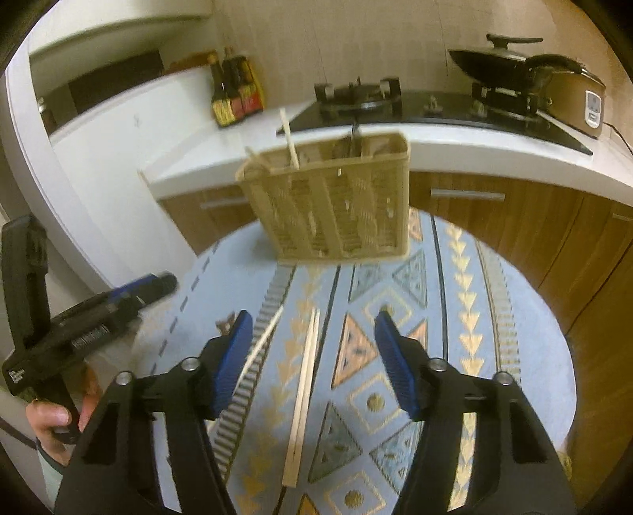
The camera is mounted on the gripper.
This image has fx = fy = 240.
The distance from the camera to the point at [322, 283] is 309 millimetres.
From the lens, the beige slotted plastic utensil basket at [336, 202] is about 248 millimetres away.
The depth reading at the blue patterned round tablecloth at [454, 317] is 229 millimetres.
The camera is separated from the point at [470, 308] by 229 millimetres.
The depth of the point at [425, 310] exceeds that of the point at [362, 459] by 87 millimetres.
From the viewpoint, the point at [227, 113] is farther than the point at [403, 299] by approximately 378 millimetres.
